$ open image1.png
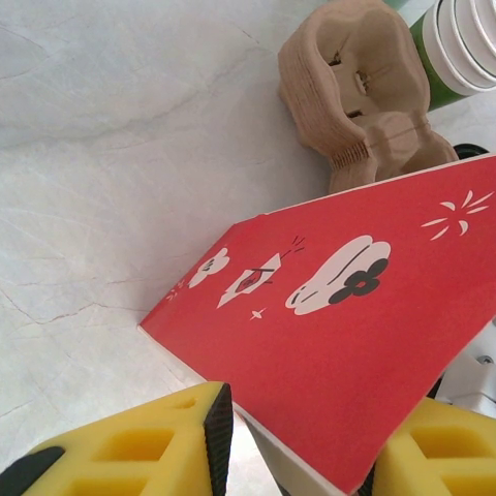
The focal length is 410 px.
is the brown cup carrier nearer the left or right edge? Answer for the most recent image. Right.
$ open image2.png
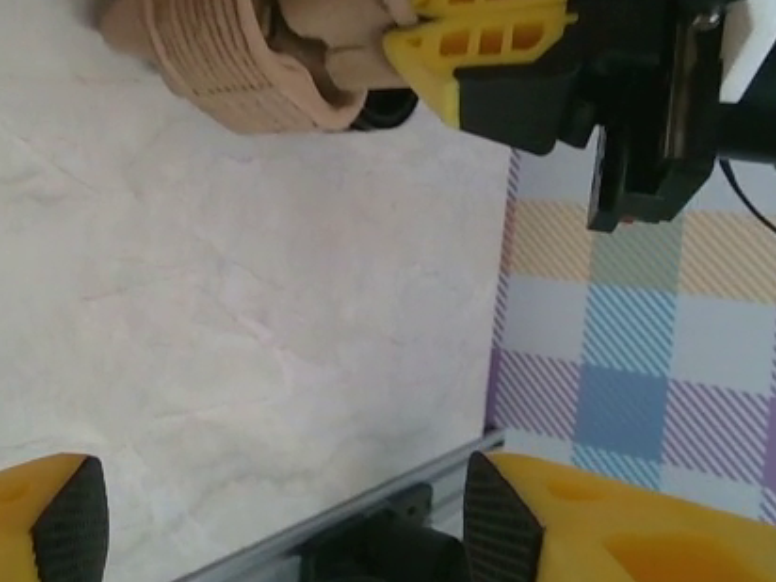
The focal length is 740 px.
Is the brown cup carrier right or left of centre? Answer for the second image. Left.
